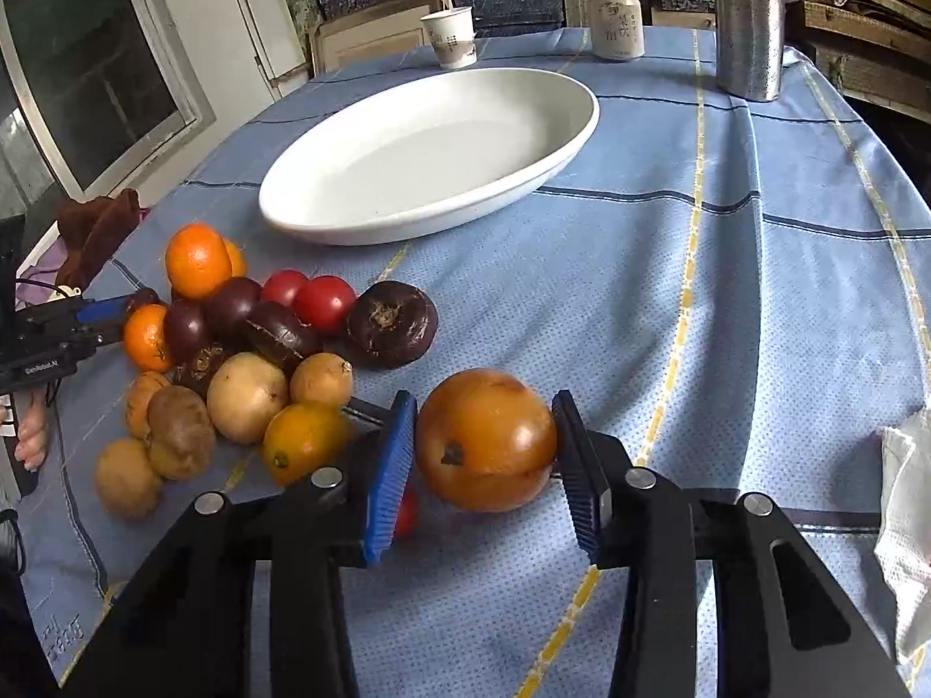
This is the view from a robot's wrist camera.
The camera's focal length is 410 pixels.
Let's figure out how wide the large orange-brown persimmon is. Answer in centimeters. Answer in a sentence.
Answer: A grasp on the large orange-brown persimmon requires a jaw opening of about 4 cm.
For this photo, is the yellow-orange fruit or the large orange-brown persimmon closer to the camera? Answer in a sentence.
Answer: Looking at the yellow-orange fruit and the large orange-brown persimmon, what sits nearer the lens is the large orange-brown persimmon.
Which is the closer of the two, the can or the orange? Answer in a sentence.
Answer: Of the two, the can and the orange, the one nearest the camera is the orange.
